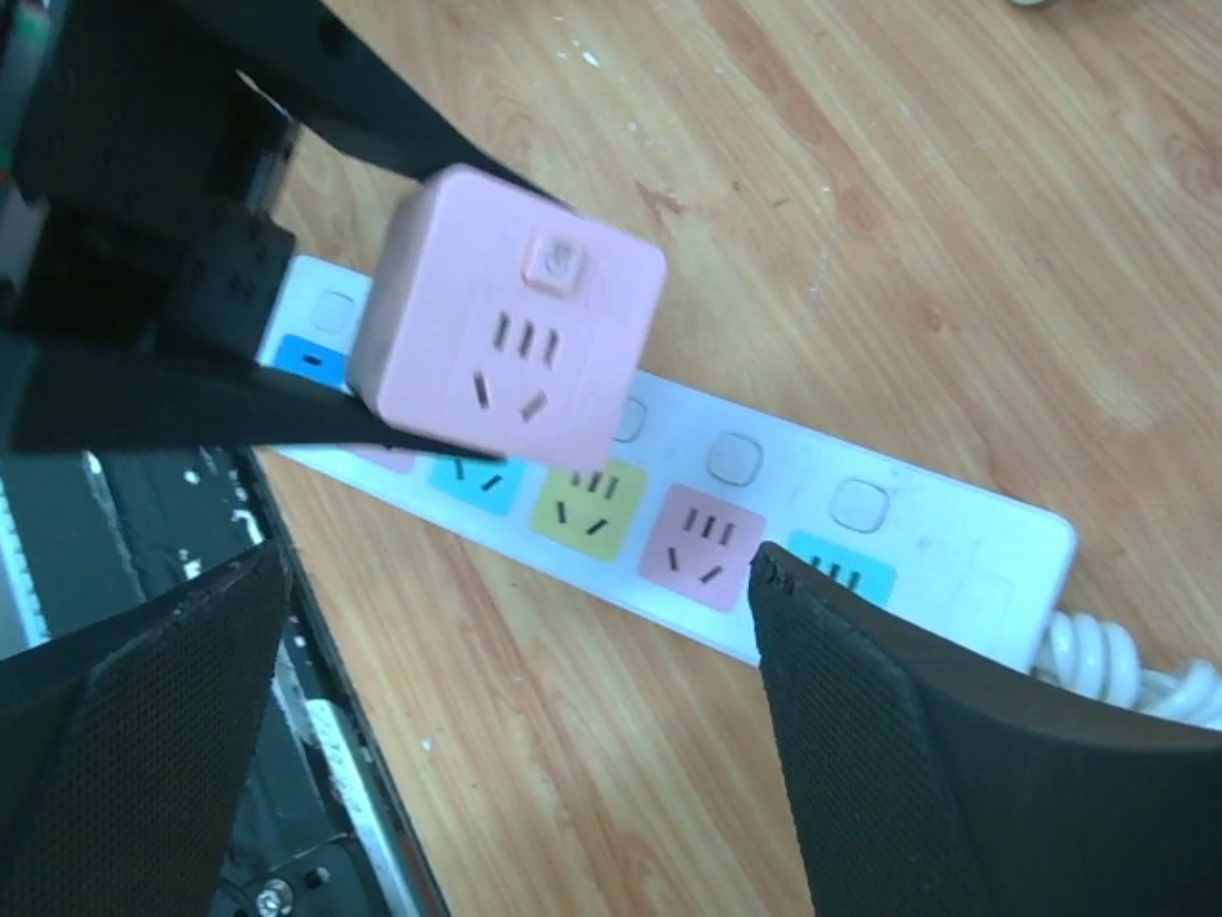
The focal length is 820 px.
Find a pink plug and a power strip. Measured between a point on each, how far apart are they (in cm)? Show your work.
Pink plug: at (514, 287), depth ≈ 18.5 cm
Power strip: at (722, 478), depth ≈ 27.2 cm
Offset across the image ≈ 7.9 cm
Depth offset = 27.2 - 18.5 = 8.7 cm
Total distance = sqrt(offset across the image^2 + depth offset^2) = sqrt(7.9^2 + 8.7^2) = 11.8 cm
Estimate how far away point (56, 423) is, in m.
0.150
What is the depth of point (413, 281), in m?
0.178
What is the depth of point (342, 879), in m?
0.315
